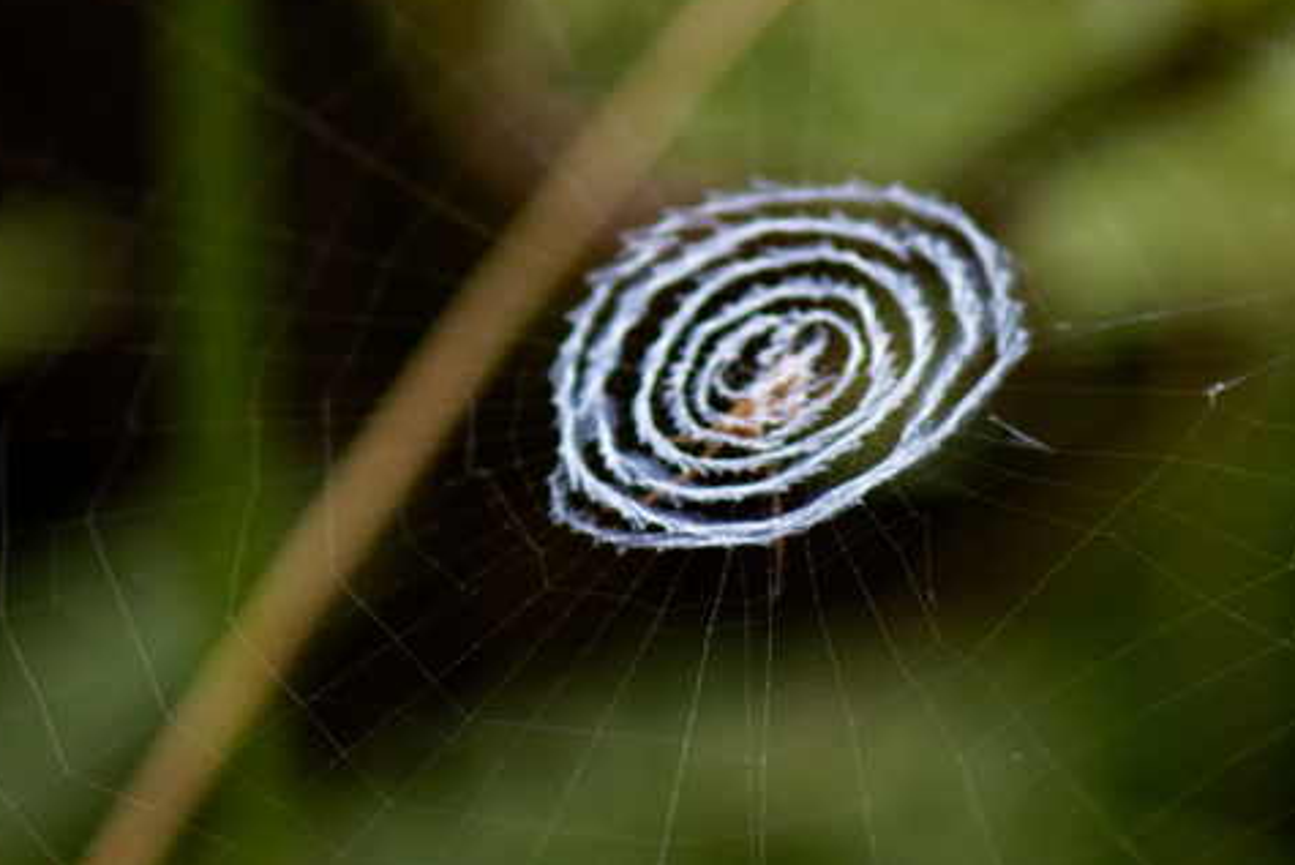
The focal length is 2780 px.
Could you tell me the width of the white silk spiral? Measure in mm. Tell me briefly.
Approximately 22 millimeters.
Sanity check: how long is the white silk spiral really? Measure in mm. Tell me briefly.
around 33 millimeters
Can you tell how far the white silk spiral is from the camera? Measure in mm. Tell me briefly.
182 millimeters from the camera.
